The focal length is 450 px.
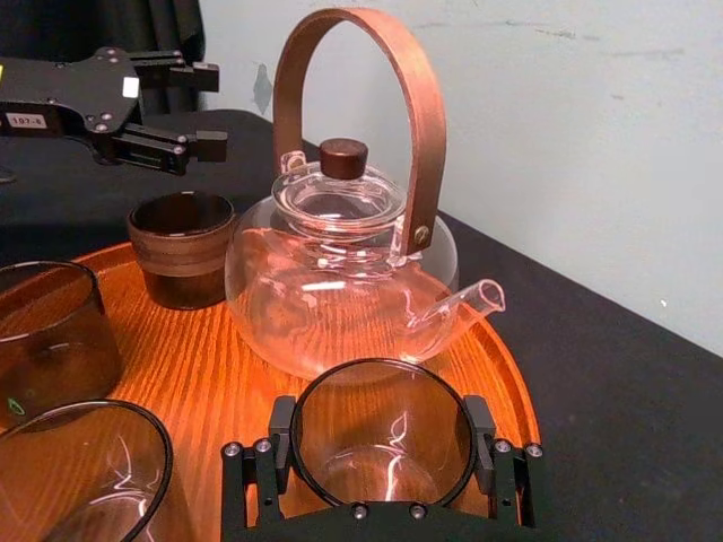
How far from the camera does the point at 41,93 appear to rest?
0.863 ft

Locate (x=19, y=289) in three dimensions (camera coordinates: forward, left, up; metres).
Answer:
(0.242, 0.189, -0.006)

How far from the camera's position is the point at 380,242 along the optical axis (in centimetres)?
23.1

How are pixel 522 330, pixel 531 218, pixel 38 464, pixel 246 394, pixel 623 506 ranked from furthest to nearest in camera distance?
pixel 531 218
pixel 522 330
pixel 246 394
pixel 623 506
pixel 38 464

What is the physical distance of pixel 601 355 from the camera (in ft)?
0.981

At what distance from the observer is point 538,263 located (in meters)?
0.397

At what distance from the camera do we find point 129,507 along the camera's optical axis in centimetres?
19.1

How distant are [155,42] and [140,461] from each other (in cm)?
89.3

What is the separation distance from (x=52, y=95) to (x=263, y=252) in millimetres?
164

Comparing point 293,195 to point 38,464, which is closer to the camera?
point 38,464

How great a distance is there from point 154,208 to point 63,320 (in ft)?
0.428

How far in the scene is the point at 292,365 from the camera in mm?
248

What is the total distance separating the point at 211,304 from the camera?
0.312m

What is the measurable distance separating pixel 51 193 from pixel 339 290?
0.398m

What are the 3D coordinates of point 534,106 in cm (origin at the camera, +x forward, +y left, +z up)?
(36.5, -14.1, 14.2)

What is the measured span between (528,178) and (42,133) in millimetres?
362

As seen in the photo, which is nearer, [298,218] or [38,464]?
[38,464]

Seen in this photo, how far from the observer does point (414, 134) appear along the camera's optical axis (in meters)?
0.188

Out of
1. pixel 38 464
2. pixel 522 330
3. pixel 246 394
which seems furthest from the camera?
pixel 522 330

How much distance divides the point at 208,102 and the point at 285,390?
2.804ft

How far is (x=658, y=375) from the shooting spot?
0.286 metres

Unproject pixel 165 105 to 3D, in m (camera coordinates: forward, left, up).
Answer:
(0.905, 0.407, 0.354)

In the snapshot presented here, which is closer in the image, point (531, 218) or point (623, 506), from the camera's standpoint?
point (623, 506)
